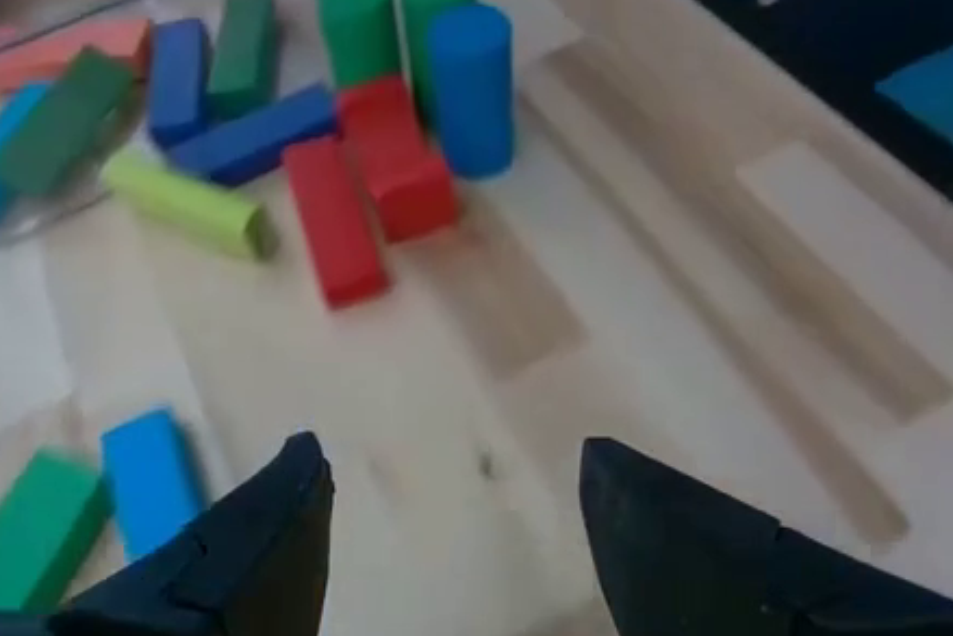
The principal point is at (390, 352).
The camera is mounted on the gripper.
Operator: Assuming camera axes x right, y up, z backward, what's the position vector of the blue cylinder with respect to the gripper fingertips, in millimetres?
Robot: (16, 130, -134)
